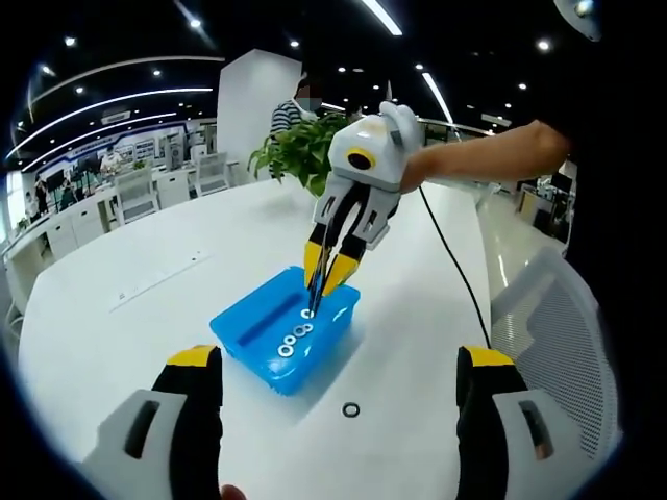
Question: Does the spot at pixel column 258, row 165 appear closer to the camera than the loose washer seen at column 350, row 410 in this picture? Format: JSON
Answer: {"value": false}

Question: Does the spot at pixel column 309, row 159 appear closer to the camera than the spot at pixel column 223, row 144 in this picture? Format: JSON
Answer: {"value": true}

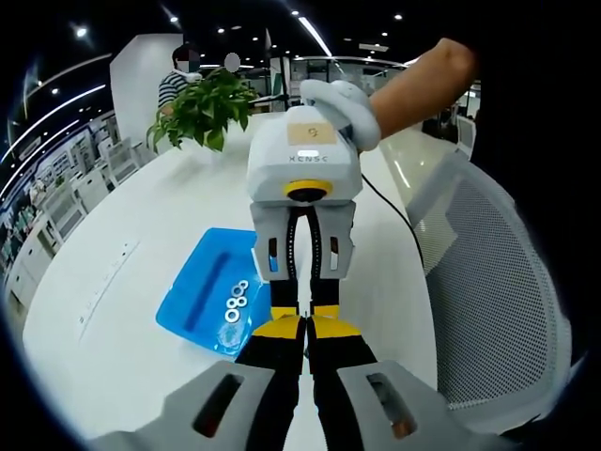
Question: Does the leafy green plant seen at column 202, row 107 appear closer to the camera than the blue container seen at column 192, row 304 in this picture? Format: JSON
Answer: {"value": false}

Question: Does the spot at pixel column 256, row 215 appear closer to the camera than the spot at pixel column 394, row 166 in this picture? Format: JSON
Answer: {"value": true}

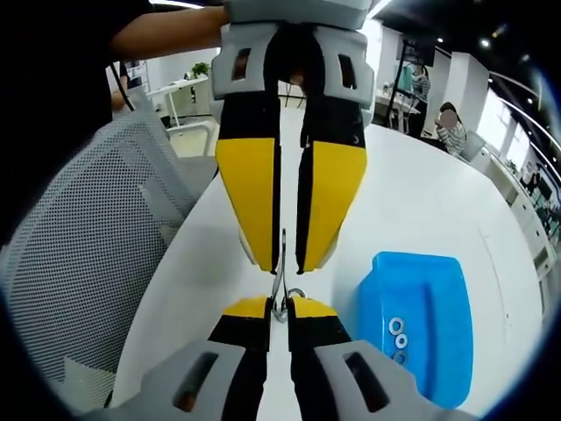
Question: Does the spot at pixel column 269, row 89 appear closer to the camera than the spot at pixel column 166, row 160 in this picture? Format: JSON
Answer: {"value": true}

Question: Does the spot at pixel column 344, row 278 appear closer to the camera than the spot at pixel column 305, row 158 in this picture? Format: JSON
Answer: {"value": false}

